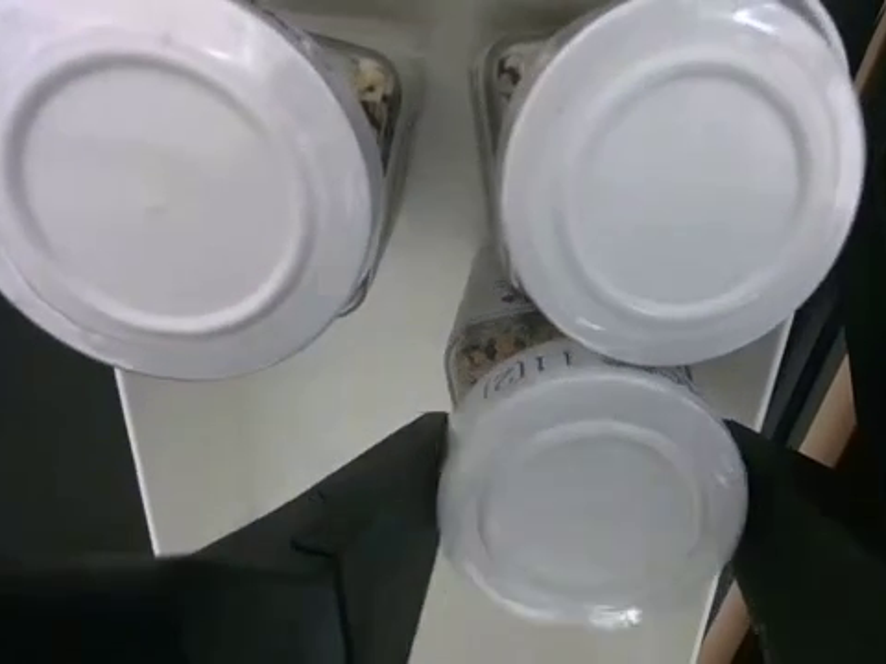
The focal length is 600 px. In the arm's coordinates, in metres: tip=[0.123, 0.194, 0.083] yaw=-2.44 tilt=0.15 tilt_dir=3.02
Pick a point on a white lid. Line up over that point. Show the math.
White lid: at (591, 495)
Going straight down, the gripper lands at: (584, 437)
Offset right in the image ≈ -0.004 m
Offset up in the image ≈ 0.006 m, after correcting for the viewing angle (in raw pixels, the point is below the landing spot)
Image right, in the arm's axes = (cos(yaw), sin(yaw)) = (cos(-2.44), sin(-2.44)) = (-0.764, -0.645)
Image up, in the arm's axes = (-sin(yaw), cos(yaw)) = (0.645, -0.764)
Move = offset right · image right + offset up · image up = -0.004 · (-0.764, -0.645) + 0.006 · (0.645, -0.764) = (0.007, -0.002) m
Goal = tip + move = (0.123, 0.194) + (0.007, -0.002) = (0.130, 0.192) m
Distance to move = √(0.007² + (-0.002)²) = 0.007 m
Lined up before moving (within 0.02 m)? 0.007 < 0.02, so yes
